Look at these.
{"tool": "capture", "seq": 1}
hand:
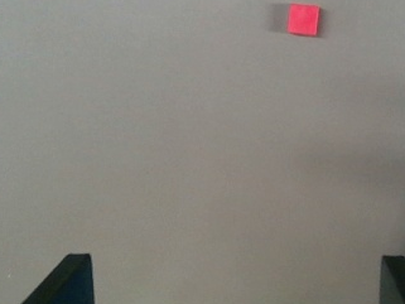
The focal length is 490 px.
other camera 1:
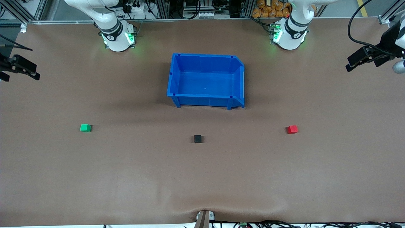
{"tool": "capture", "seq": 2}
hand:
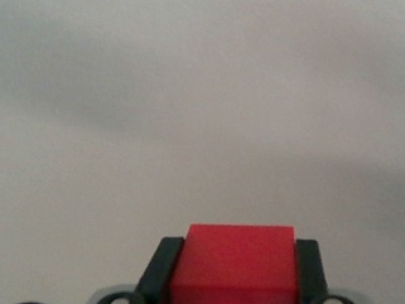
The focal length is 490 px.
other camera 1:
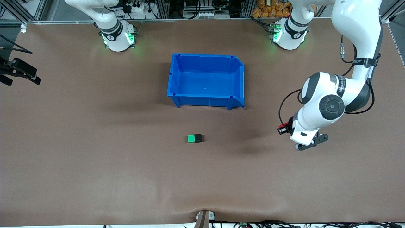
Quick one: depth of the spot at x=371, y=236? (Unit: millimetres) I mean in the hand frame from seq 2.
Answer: 323 mm
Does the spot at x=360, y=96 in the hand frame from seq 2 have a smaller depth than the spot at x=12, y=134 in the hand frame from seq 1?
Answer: Yep
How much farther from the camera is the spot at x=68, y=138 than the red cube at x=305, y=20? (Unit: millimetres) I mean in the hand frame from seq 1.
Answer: 114 mm
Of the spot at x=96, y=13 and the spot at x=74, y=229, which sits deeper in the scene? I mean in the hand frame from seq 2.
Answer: The spot at x=74, y=229
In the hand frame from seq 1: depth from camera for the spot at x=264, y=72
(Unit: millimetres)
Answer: 619 mm
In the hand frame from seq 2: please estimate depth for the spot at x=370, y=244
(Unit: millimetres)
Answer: 325 mm
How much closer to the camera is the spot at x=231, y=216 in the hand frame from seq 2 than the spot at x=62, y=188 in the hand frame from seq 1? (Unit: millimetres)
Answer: 374 mm
